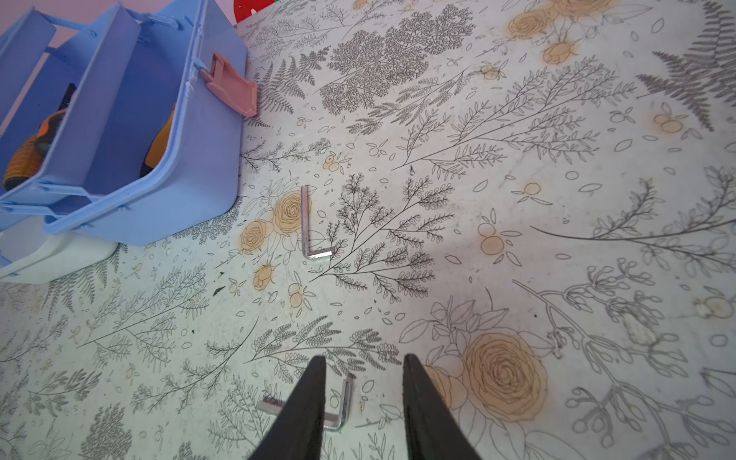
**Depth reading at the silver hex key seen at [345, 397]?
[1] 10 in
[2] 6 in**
[2]

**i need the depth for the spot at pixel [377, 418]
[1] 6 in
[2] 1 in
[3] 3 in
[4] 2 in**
[1]

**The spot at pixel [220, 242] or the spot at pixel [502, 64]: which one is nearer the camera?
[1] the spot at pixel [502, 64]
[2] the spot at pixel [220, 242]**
[1]

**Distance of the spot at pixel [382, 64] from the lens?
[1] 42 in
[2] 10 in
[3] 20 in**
[2]

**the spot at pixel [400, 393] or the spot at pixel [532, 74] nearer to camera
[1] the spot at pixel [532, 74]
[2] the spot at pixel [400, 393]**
[2]

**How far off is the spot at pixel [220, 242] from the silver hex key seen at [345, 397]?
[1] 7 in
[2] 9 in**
[1]

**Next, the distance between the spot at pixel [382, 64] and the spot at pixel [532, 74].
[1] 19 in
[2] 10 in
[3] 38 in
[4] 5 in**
[4]

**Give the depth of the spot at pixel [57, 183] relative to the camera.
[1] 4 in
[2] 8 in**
[2]

